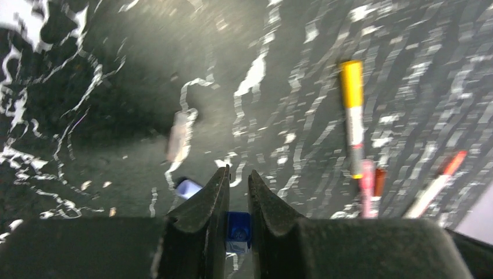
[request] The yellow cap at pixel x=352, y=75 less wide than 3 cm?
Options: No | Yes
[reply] Yes
